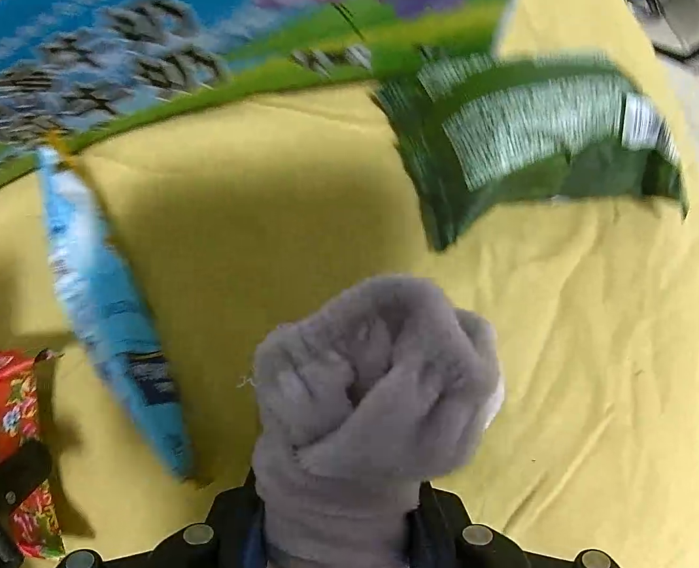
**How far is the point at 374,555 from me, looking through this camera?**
~75 mm.

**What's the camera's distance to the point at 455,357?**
~74 mm.

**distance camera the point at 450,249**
~162 mm.

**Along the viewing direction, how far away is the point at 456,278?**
~159 mm.

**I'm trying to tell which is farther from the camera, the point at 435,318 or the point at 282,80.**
The point at 282,80.

